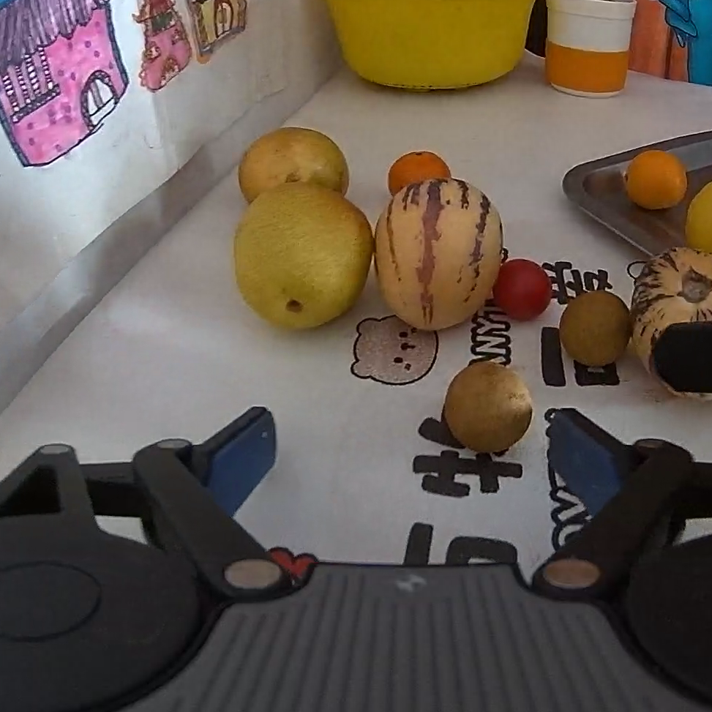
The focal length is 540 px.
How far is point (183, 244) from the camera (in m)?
0.255
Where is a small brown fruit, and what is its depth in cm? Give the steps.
Location: (486, 408)
Edge pixels: (467, 448), (508, 366)
Span in the image = √((508 - 467)² + (448 - 366)²) = 92 px
Real span ≈ 2.8 cm
Depth = focal length × real span / span in the image = 540 × 2.8 / 92 = 16.4 cm
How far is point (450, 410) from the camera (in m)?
0.159
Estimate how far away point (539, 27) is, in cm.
74.5
